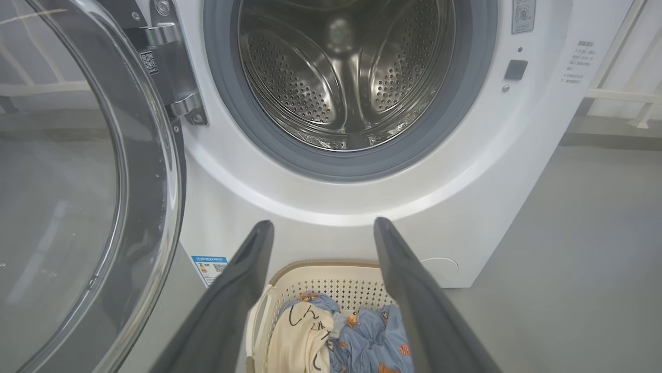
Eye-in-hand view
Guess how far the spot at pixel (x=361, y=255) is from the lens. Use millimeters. 470mm, roughly.
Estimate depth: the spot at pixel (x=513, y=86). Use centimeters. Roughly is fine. It's 31cm away.
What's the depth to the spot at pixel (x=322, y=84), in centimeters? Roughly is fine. Somewhere near 59cm.
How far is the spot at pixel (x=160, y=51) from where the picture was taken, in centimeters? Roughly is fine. Estimated at 25cm.
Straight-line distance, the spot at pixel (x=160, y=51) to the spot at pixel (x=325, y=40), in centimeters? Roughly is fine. Close to 37cm.
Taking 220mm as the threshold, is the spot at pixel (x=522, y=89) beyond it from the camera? yes
